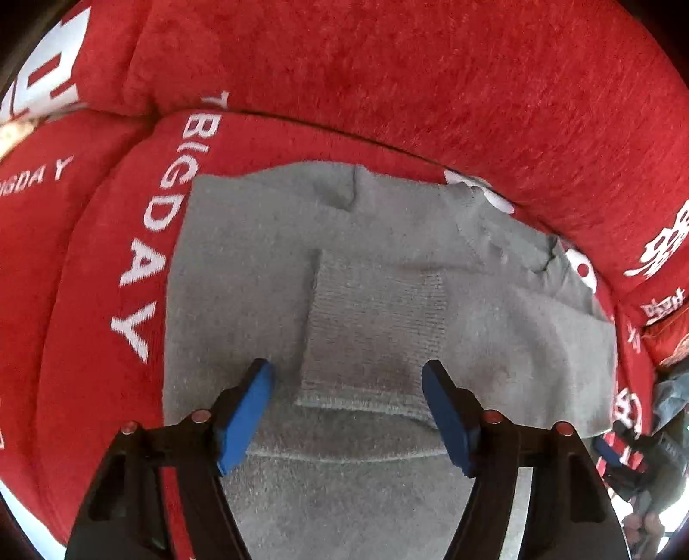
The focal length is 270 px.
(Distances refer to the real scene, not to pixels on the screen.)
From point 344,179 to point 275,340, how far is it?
4.47 inches

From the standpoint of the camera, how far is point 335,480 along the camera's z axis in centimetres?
11.4

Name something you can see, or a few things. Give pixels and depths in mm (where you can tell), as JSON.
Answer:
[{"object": "red back cushion", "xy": [388, 65]}, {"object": "small grey knit garment", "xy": [267, 267], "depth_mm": 130}, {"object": "red sofa seat cushion", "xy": [86, 310]}]

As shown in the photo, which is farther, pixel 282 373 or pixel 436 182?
pixel 436 182

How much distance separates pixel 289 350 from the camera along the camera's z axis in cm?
12.1

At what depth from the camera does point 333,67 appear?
4.87 inches

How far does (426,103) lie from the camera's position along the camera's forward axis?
0.458 feet

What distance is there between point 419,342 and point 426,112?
6.05 inches

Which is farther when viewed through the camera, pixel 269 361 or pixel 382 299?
pixel 382 299

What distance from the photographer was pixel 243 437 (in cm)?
7.6

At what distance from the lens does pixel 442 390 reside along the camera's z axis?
88mm

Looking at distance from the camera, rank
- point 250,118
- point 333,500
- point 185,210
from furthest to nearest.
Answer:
point 250,118
point 185,210
point 333,500

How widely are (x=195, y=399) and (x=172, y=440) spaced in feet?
0.13

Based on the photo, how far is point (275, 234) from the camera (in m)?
0.14

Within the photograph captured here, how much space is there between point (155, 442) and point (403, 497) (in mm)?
135

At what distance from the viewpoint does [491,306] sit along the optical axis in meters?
0.16

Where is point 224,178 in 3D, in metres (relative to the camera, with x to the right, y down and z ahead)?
(-0.074, -0.069, 0.138)

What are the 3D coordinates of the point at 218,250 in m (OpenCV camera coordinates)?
(-0.066, -0.022, 0.125)
